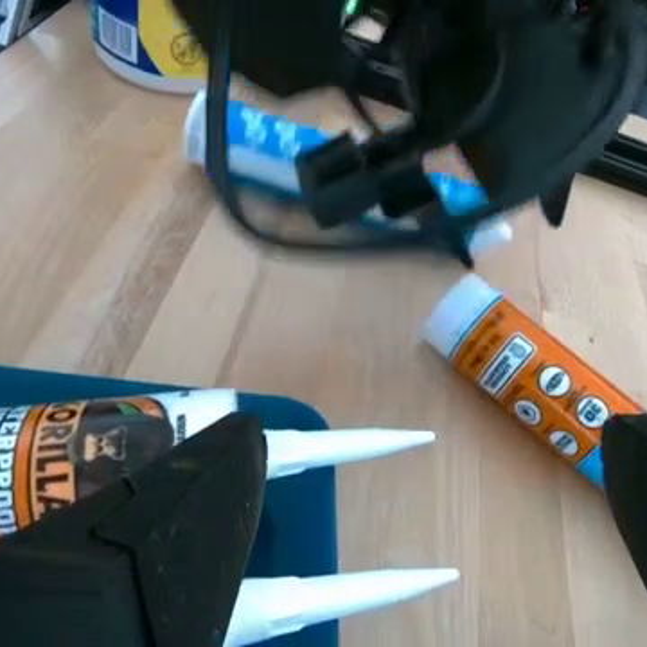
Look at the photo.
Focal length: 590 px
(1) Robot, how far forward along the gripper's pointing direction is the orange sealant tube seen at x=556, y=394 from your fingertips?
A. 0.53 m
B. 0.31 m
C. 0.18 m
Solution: C. 0.18 m
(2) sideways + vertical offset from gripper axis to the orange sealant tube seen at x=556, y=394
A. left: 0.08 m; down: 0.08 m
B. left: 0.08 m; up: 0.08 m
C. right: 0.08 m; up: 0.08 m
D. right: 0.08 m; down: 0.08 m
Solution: D. right: 0.08 m; down: 0.08 m
